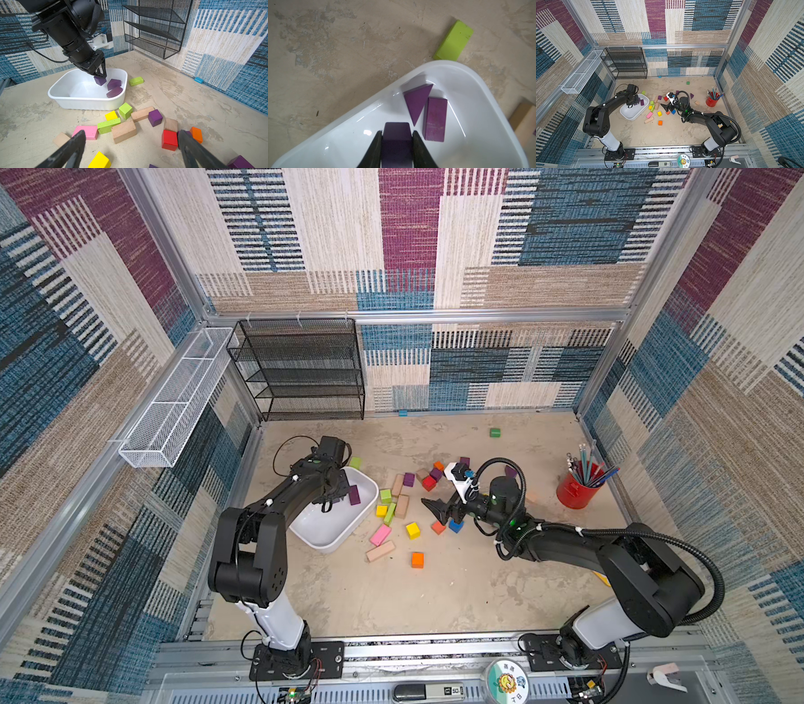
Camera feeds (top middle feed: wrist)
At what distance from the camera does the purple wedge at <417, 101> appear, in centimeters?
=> around 12 centimeters
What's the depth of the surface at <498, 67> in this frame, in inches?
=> around 6 inches
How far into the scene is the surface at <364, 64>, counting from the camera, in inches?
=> around 6 inches
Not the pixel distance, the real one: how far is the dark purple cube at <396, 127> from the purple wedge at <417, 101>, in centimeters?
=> around 4 centimeters
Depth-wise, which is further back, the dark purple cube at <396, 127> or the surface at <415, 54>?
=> the surface at <415, 54>
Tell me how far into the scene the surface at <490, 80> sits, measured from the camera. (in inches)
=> around 6 inches
